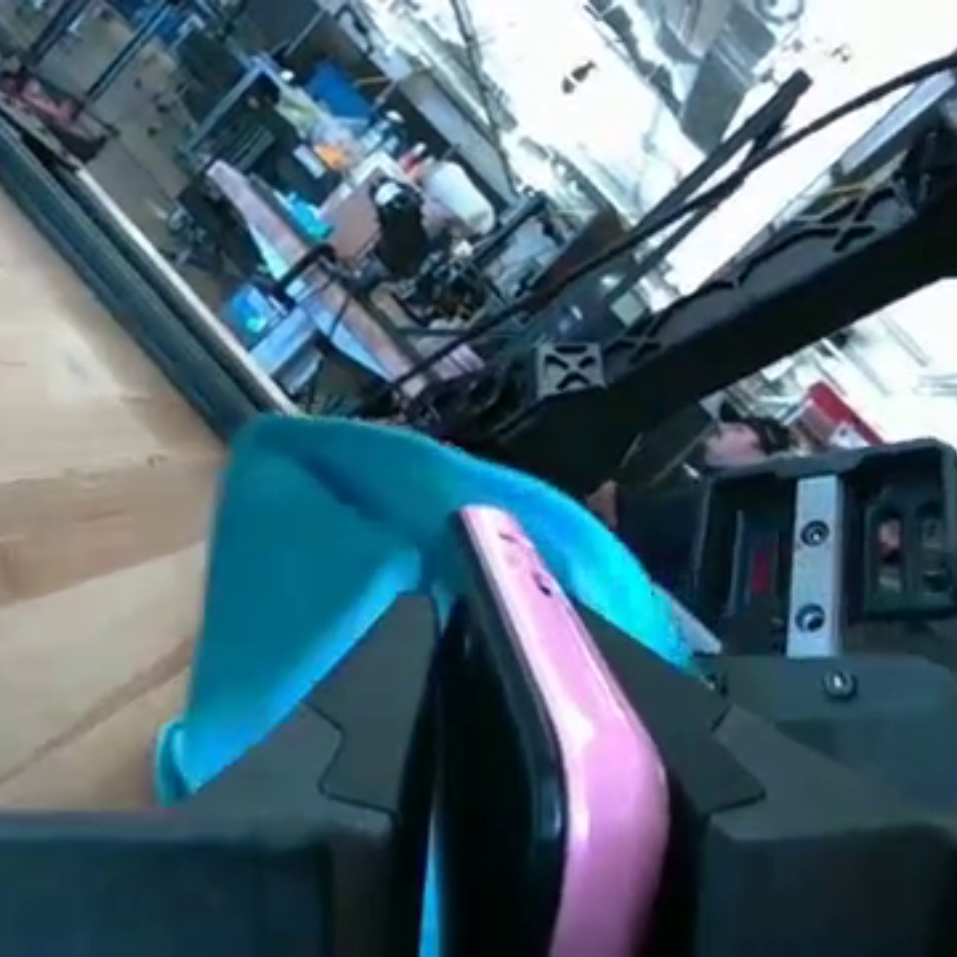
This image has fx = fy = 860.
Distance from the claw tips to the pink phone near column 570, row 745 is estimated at 2 inches.
